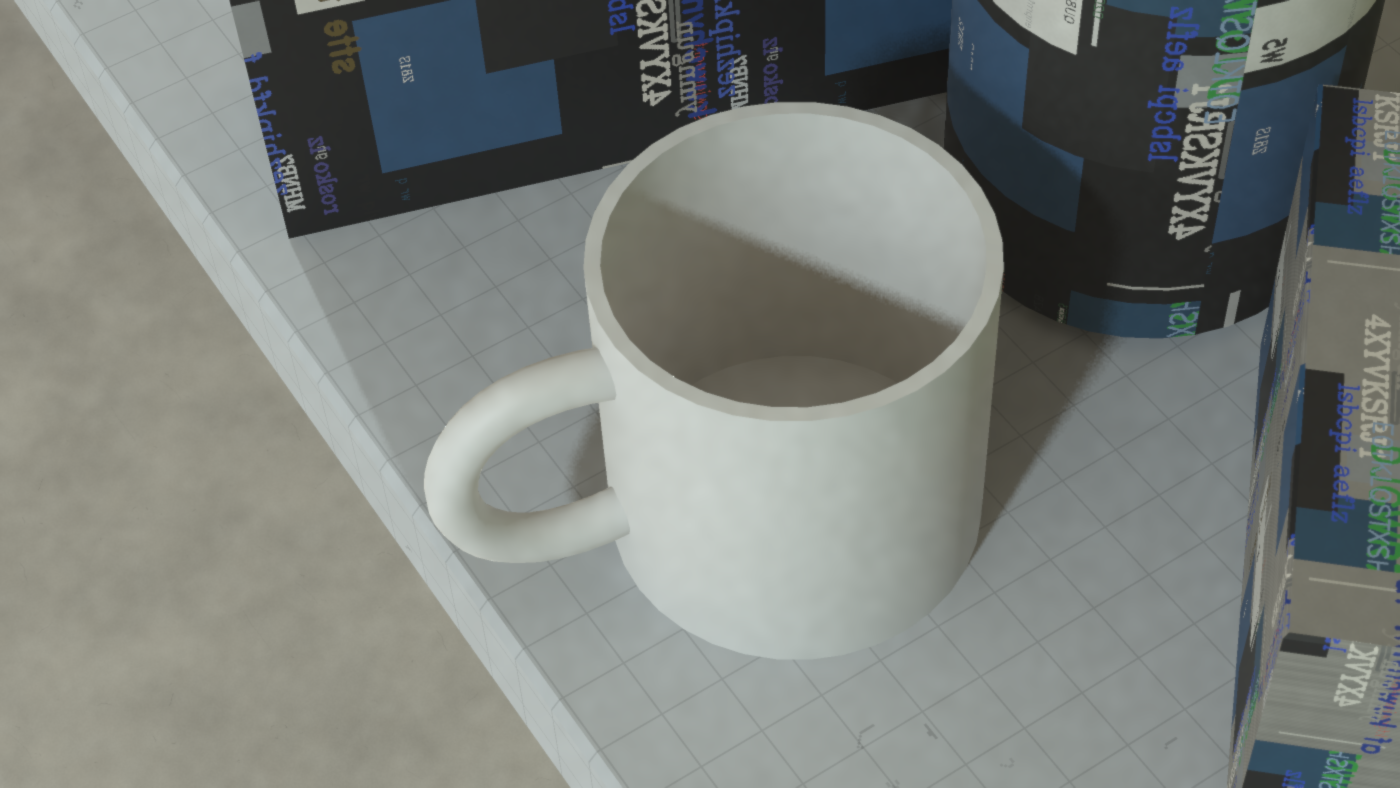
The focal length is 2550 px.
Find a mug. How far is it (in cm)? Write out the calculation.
Position in the image: (770, 314)
Opposite edges: (661, 612), (847, 107)
Size in the image = sqrt((847 - 661)^2 + (612 - 107)^2) = 538 px
Physical size: about 10.6 cm
Distance = focal length * physical size / size in the image = 2550 * 10.6 / 538 = 50.2 cm
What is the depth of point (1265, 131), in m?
0.49
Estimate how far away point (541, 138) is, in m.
0.57
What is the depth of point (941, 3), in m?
0.57
